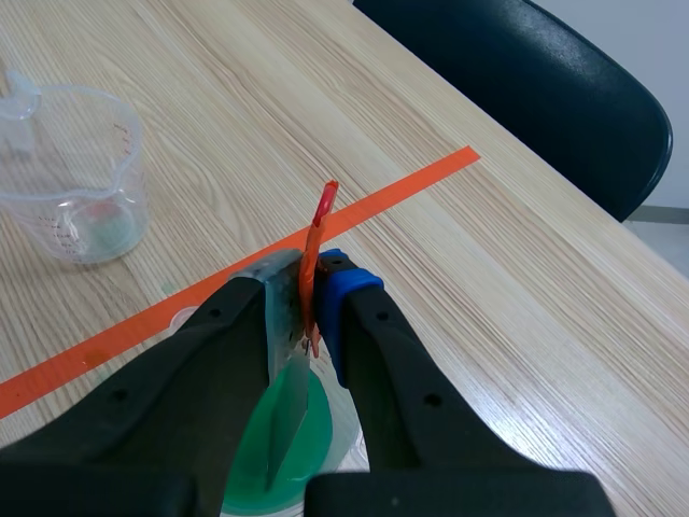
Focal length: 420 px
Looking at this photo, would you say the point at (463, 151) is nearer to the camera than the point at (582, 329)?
nope
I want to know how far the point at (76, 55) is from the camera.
It's roughly 0.403m from the lens.
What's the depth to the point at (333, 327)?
It's about 0.110m away.
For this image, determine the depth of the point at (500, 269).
Somewhere near 0.355m.
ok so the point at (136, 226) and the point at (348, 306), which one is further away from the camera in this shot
The point at (136, 226) is farther.
